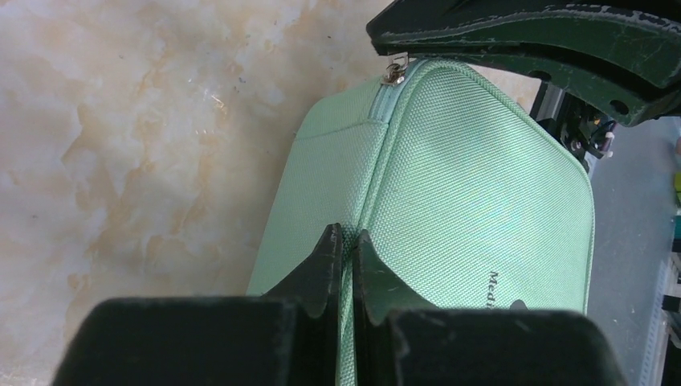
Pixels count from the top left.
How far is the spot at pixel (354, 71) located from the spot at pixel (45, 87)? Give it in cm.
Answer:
about 18.0 centimetres
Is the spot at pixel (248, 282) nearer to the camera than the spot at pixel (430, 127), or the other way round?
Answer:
the spot at pixel (430, 127)
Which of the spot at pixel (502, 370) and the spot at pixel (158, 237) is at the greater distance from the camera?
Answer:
the spot at pixel (158, 237)
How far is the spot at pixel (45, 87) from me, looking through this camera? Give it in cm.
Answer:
about 15.7 centimetres
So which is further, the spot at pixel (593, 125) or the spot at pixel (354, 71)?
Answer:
the spot at pixel (593, 125)
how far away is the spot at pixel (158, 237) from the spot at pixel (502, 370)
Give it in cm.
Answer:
about 19.0 centimetres
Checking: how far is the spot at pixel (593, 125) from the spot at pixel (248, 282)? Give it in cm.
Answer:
about 49.8 centimetres
